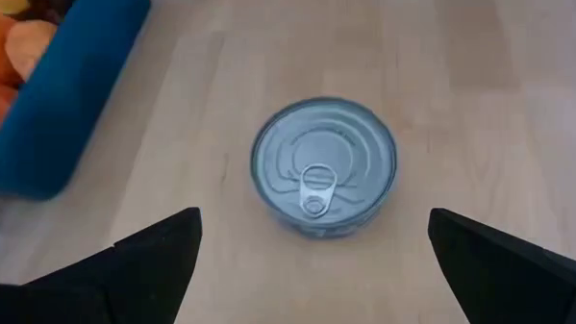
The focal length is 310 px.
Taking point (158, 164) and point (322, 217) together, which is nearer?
point (322, 217)

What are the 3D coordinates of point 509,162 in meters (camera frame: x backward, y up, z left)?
(-0.204, -0.001, -0.144)

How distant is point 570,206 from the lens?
18.7 centimetres

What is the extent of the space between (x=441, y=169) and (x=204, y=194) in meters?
0.160

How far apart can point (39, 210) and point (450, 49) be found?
339 mm

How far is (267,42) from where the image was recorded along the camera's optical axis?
0.280 metres

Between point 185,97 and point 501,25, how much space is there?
27.1 centimetres

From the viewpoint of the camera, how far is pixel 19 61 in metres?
0.234

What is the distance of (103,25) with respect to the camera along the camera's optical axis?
0.851 feet

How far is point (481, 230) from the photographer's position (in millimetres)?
85

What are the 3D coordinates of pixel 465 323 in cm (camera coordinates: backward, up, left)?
(-16.3, -8.5, -9.4)

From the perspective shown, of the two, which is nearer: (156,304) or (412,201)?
(156,304)

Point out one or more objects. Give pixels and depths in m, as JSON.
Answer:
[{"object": "can", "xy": [323, 168], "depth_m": 0.174}]

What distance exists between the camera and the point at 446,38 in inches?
10.29

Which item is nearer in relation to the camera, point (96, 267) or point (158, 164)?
point (96, 267)

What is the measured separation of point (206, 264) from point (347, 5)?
25.8 cm

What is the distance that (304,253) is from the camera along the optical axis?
0.617ft

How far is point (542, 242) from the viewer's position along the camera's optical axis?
179 mm
